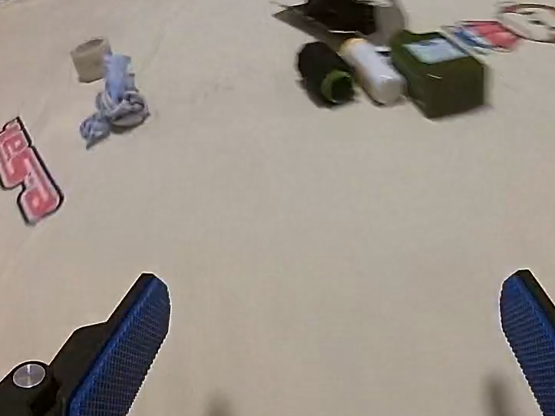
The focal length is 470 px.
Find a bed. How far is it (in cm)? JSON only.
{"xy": [332, 235], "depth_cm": 20.3}
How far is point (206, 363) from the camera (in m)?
0.160
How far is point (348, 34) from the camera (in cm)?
34.9
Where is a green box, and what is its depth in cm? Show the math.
Pixel: (440, 74)
Edge pixels: (401, 74), (486, 77)
Apparent span = √((486 − 401)² + (77 − 74)²) = 85 px
True span ≈ 4.9 cm
Distance = focal length × true span / apparent span = 470 × 4.9 / 85 = 27.1 cm
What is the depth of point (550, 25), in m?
0.341
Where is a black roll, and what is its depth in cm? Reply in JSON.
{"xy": [325, 75], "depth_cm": 27.5}
